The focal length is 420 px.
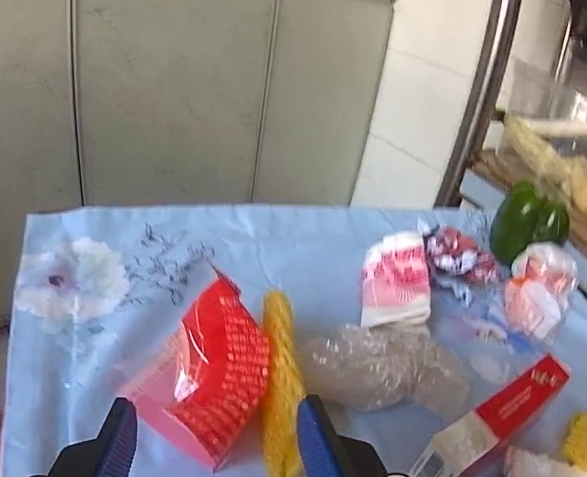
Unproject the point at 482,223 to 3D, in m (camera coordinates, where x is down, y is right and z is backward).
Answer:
(-0.022, 0.210, -0.439)

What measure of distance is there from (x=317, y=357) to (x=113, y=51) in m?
0.62

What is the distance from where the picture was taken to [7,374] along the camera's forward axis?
177 millimetres

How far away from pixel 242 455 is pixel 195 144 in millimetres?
715

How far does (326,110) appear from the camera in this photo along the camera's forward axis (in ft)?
3.31

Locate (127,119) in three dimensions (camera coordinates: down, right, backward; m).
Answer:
(-0.219, -0.282, -0.689)

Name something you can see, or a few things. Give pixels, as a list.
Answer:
- red mesh wrapper (216,378)
- yellow foam net (281,385)

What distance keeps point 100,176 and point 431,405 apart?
26.87 inches

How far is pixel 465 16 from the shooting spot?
32.91 inches

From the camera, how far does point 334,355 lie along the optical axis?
209 mm

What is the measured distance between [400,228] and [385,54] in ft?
2.69

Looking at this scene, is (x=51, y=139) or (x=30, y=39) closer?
(x=30, y=39)

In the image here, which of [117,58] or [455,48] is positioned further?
[455,48]

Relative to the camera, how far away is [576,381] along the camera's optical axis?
11.12 inches

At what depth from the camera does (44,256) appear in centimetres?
26.2

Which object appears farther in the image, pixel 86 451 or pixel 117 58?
pixel 117 58

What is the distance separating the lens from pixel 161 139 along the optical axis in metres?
0.76

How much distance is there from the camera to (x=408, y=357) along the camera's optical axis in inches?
8.49
